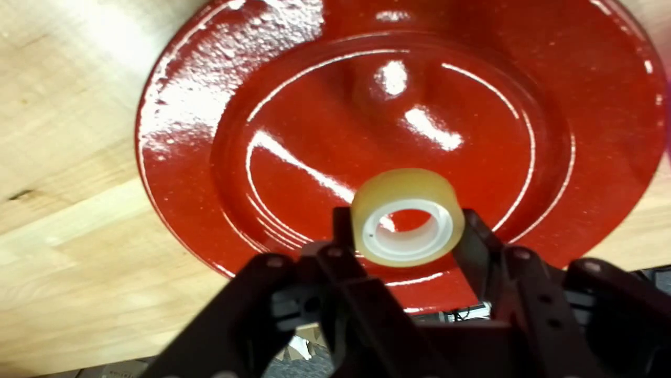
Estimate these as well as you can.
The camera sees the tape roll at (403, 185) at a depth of 15.0 cm.
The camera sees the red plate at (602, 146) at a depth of 18.0 cm.
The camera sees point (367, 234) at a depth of 15.5 cm.
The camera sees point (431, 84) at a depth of 18.1 cm.
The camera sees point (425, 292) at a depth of 27.7 cm.
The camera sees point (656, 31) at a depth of 16.2 cm.
